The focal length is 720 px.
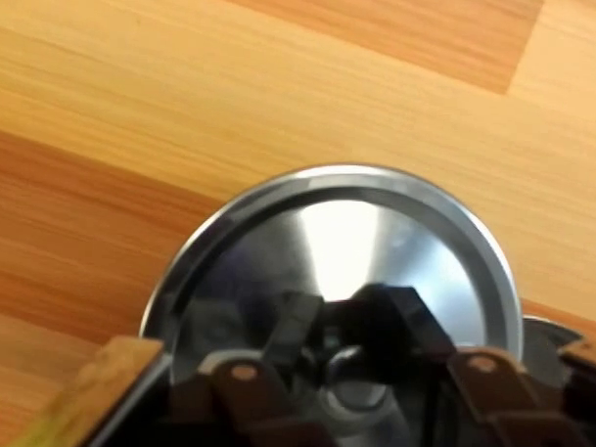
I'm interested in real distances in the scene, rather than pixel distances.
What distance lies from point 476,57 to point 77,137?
0.446 feet

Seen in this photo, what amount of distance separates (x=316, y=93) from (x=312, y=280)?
0.085 meters

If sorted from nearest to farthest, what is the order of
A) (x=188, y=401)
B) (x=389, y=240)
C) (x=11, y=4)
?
(x=188, y=401)
(x=389, y=240)
(x=11, y=4)

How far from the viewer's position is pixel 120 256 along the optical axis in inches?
9.74

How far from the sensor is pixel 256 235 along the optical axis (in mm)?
180

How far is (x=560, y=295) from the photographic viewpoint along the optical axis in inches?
10.45

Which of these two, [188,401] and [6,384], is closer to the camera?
[188,401]

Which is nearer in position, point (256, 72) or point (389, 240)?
point (389, 240)

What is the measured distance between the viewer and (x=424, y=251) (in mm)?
188

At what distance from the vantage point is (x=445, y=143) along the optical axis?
9.93 inches

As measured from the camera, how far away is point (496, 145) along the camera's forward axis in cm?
25.4

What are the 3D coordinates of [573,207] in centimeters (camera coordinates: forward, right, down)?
(26.1, 9.5, -0.5)

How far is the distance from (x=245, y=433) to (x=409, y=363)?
0.055 metres

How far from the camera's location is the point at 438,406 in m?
0.133

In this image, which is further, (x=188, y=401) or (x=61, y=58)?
(x=61, y=58)

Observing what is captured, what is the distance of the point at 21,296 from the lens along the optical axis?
0.808 feet

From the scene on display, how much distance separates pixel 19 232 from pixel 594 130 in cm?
20.1

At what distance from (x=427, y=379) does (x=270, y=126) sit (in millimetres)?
132

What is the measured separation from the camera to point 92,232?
0.804ft

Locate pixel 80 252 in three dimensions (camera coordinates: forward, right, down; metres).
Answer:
(0.246, -0.076, 0.010)

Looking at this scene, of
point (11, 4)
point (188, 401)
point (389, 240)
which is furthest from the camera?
point (11, 4)

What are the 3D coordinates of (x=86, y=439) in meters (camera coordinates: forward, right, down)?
(0.099, -0.030, 0.031)
